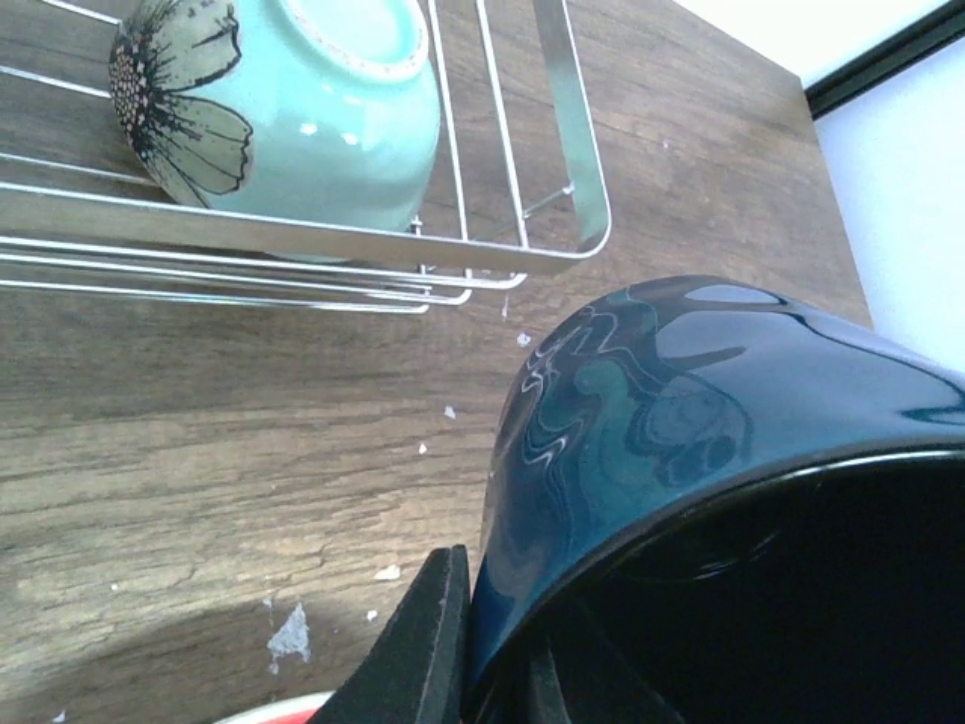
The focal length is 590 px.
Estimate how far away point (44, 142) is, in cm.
20.3
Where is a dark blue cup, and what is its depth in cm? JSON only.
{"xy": [685, 392], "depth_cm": 7.4}
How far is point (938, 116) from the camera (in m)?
0.61
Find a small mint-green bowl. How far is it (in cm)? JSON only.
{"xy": [290, 109], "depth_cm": 17.7}
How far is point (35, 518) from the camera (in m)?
0.18
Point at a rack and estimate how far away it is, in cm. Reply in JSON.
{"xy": [55, 252], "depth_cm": 19.6}
